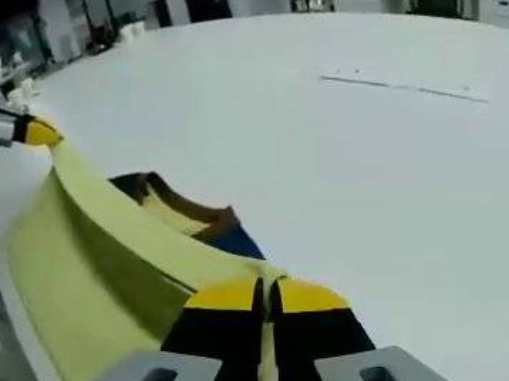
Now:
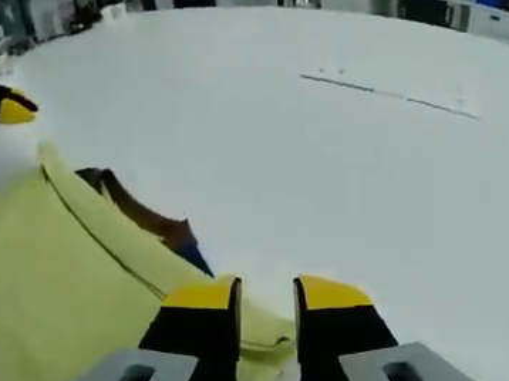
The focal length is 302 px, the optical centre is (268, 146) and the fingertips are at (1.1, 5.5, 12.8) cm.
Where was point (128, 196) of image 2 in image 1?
[174, 194]
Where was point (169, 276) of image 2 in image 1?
[202, 272]
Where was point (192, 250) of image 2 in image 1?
[237, 233]
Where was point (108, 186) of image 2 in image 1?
[155, 187]
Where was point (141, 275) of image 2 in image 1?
[173, 273]
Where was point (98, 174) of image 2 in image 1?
[144, 177]
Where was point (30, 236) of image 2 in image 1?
[72, 240]
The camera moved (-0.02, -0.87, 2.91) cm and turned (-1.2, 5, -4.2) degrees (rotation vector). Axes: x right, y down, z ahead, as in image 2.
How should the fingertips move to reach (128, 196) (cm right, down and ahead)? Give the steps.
In image 1: (174, 194)
Lens distortion: too large to triangulate
Estimated depth ~ 25.7 cm
Right of the camera ~ -13.0 cm
Down from the camera ~ 4.7 cm
From the fingertips = (right, down, depth) - fingertips = (-13.0, 4.7, 25.7) - (1.1, 5.5, 12.8) = (-14.1, -0.8, 12.9) cm
Would closing now pinch that exact spot? no
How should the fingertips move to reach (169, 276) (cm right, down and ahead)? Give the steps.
In image 1: (202, 272)
Lens distortion: too large to triangulate
Estimated depth ~ 18.7 cm
Right of the camera ~ -6.8 cm
Down from the camera ~ 9.0 cm
From the fingertips = (right, down, depth) - fingertips = (-6.8, 9.0, 18.7) - (1.1, 5.5, 12.8) = (-7.9, 3.5, 5.9) cm
Would closing now pinch that exact spot? no
